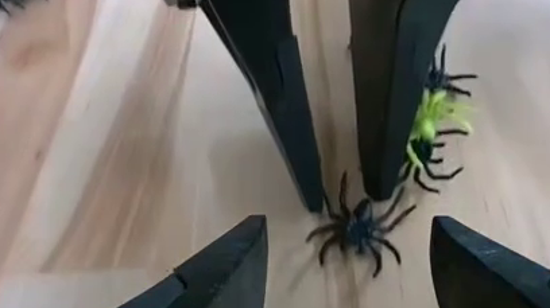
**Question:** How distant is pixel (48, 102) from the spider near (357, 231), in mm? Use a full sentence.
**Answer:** The vector from the spider near (357, 231) to pixel (48, 102) has a length of 126 mm.

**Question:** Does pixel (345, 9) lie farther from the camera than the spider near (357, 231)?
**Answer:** Yep.

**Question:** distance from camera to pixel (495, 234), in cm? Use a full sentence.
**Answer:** From the viewpoint of this photo, pixel (495, 234) is 12.5 cm away.

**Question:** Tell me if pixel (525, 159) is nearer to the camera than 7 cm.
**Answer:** Nope.

